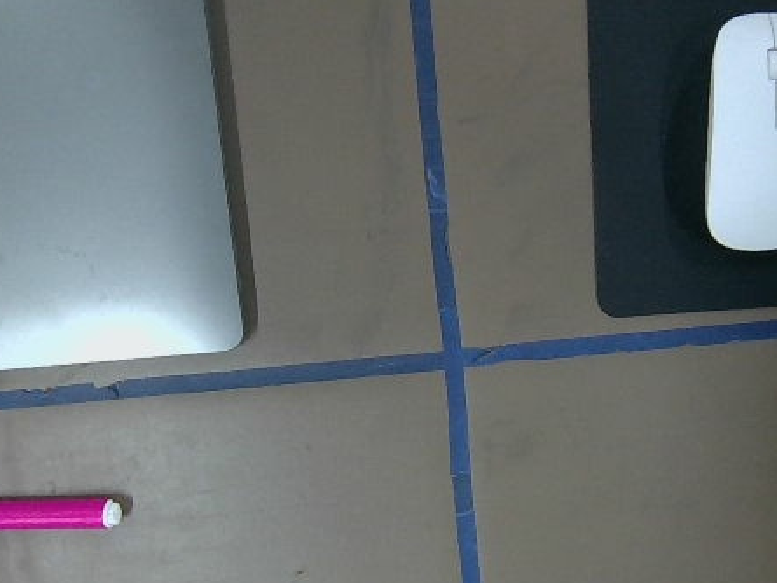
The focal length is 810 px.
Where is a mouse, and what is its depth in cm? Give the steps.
Position in the image: (769, 133)
Edge pixels: (765, 251), (775, 12)
Size in the image = sqrt((775 - 765)^2 + (251 - 12)^2) = 239 px
Physical size ≈ 11.2 cm
Depth = focal length * physical size / size in the image = 810 * 11.2 / 239 = 38.0 cm
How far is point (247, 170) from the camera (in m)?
0.41
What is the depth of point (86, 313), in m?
0.42
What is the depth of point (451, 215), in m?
0.42
